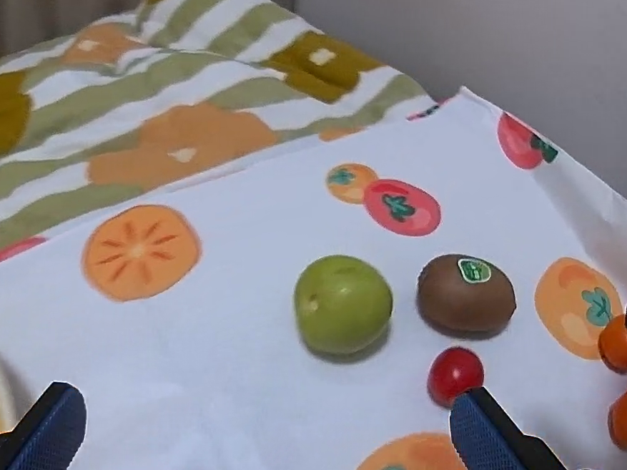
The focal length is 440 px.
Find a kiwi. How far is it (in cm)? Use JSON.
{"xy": [465, 294], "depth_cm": 23.0}
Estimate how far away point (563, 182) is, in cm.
30.6
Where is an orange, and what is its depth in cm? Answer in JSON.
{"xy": [139, 252], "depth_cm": 29.1}
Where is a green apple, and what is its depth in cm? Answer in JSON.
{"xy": [342, 297], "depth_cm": 21.9}
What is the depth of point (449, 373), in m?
0.21
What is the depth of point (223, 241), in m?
0.30
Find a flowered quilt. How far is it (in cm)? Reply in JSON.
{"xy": [171, 91], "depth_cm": 71.4}
